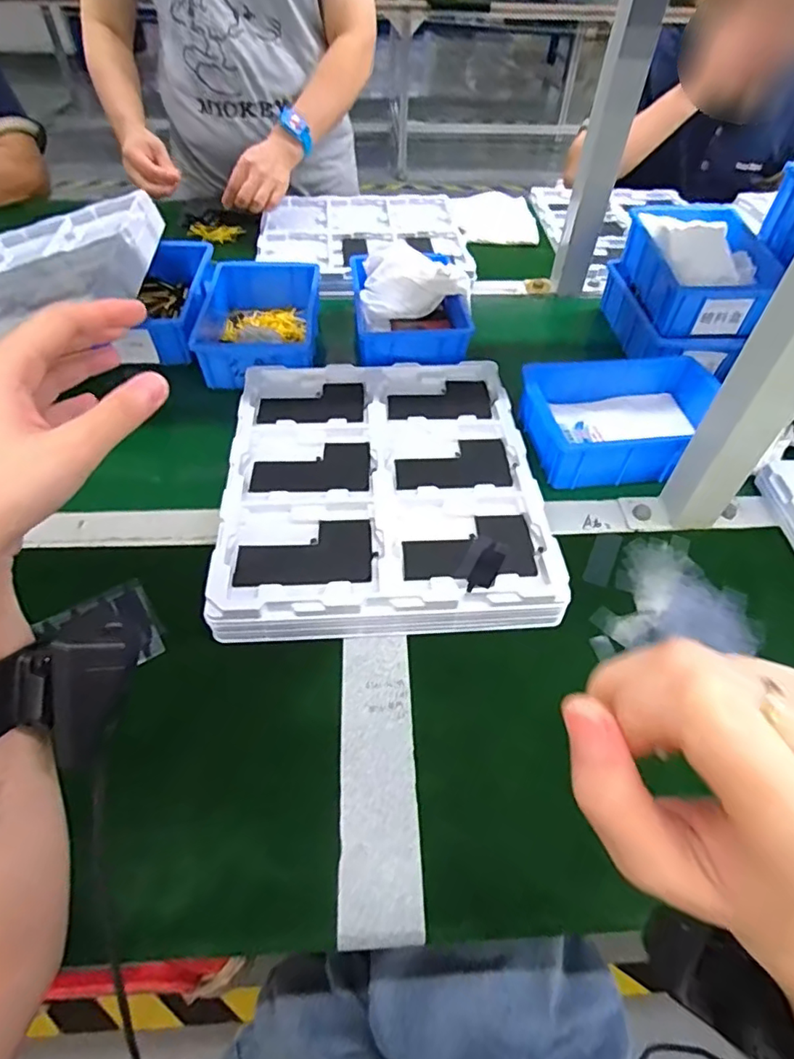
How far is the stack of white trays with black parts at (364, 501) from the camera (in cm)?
52.5
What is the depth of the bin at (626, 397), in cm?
56.9
